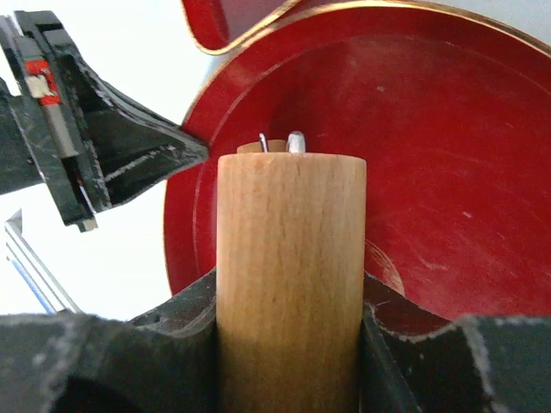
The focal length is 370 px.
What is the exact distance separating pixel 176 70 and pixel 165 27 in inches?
1.28

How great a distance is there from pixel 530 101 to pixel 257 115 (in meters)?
0.15

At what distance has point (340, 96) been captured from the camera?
0.20m

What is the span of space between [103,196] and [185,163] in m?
0.06

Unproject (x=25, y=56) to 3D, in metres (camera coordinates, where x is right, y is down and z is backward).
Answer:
(-0.102, -0.061, -0.155)

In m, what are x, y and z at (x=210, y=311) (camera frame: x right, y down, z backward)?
(-0.014, 0.023, -0.082)

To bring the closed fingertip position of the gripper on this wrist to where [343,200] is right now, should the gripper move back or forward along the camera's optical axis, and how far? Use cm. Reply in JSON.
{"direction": "back", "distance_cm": 7.0}

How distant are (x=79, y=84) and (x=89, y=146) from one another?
0.105 feet

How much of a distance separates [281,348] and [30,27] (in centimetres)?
18.1

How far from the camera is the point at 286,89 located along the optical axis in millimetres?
217

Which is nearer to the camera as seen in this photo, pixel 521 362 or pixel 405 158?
pixel 521 362

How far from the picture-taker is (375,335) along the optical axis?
0.07m

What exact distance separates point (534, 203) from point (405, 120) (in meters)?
0.07

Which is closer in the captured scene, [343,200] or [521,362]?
[521,362]

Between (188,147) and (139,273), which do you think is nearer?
(188,147)

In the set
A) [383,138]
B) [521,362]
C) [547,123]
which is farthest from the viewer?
[383,138]

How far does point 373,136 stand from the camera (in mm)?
190

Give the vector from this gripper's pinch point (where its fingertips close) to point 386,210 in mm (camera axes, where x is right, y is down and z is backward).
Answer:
(53, -16, -44)

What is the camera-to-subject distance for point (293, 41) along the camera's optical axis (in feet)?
0.65

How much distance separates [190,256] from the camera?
12.21 inches

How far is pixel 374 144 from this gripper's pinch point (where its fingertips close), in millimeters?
79

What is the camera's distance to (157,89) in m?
0.30

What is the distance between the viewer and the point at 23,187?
0.643ft

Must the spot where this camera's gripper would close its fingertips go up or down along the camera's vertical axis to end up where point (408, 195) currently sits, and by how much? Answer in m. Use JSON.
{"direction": "up", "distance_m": 0.023}

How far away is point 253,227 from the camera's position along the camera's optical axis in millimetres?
78

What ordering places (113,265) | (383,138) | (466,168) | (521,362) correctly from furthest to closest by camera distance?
(113,265)
(383,138)
(466,168)
(521,362)

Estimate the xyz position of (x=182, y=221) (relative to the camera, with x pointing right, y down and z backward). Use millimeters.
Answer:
(-73, 12, -295)
